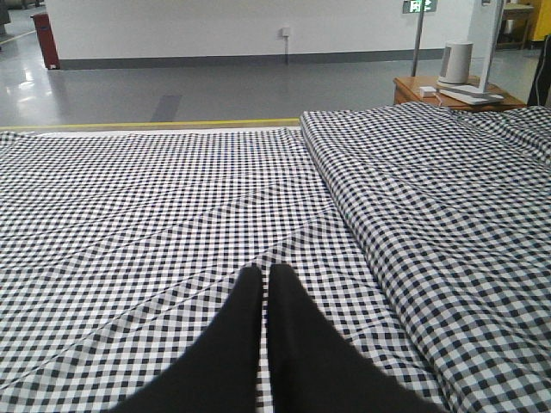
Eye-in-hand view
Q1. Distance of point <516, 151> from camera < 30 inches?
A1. No

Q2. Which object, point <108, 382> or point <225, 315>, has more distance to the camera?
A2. point <108, 382>

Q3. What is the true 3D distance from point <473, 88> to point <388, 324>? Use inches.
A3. 59.2

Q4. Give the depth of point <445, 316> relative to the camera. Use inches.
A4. 23.7

